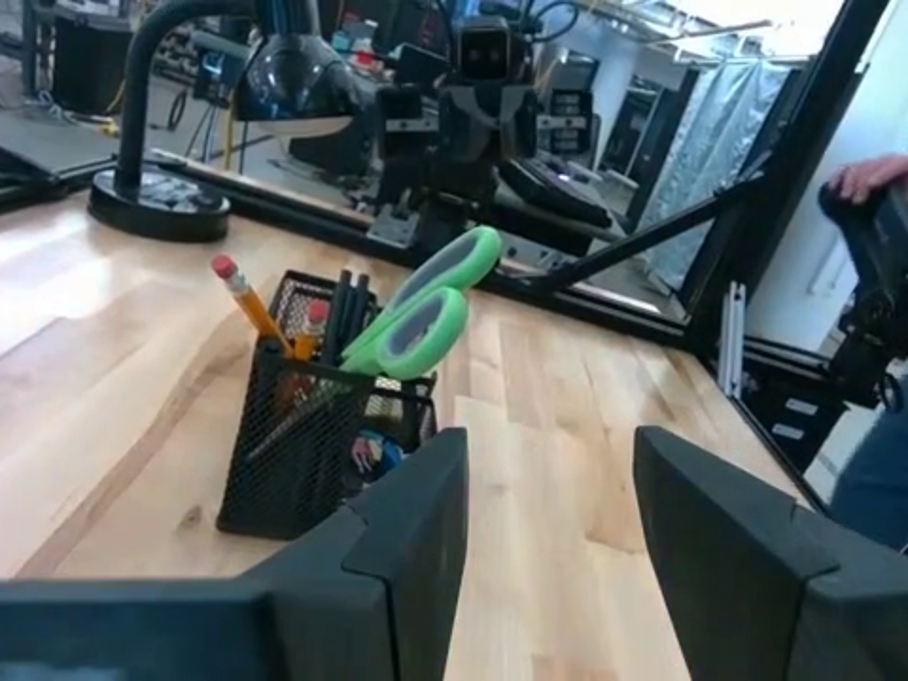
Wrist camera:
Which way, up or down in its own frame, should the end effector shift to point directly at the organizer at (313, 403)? Down
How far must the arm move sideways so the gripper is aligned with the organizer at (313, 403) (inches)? 3.5 in left
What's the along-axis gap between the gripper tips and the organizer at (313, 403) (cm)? About 14.0 cm
